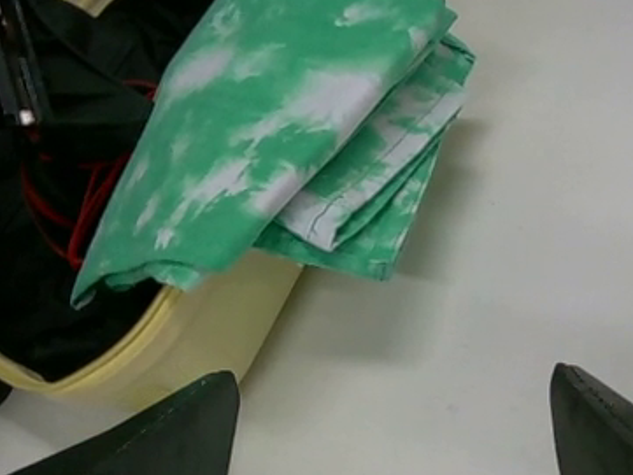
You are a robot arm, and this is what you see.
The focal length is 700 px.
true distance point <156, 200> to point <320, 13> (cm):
14.4
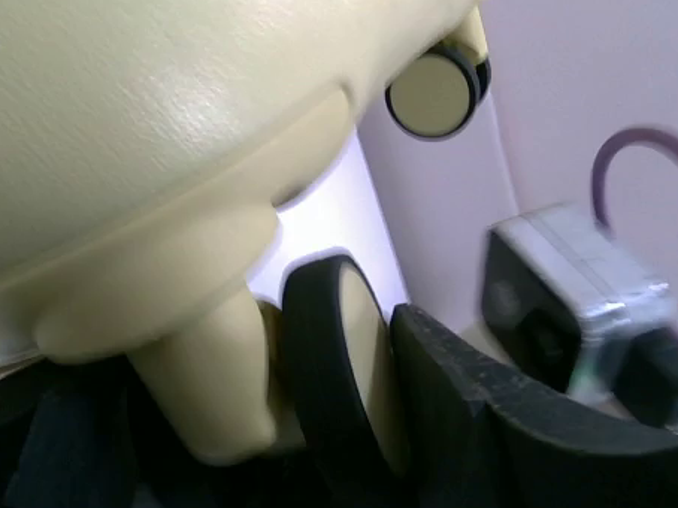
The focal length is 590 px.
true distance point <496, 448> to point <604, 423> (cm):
1.4
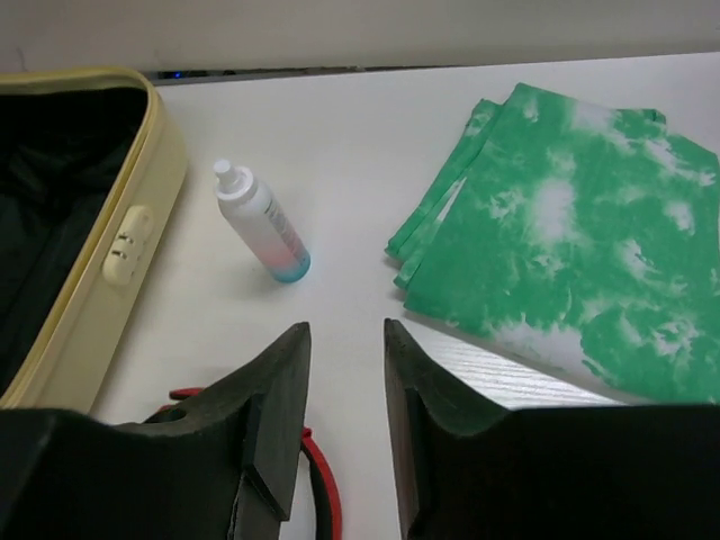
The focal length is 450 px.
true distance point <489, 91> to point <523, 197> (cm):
18.0
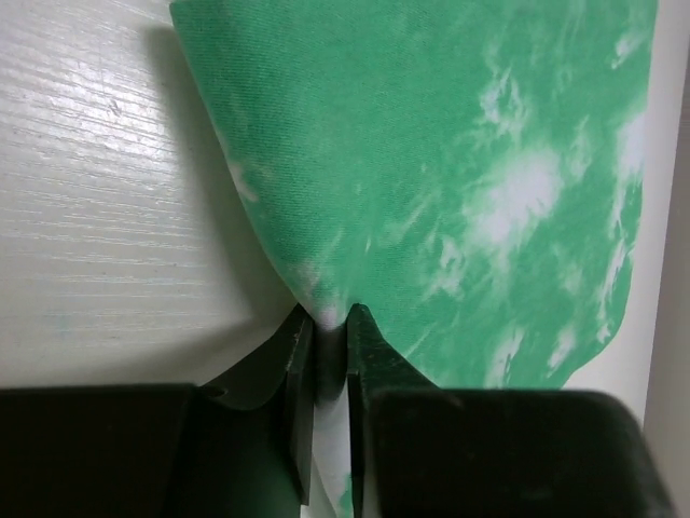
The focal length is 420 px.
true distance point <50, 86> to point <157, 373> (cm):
7.9
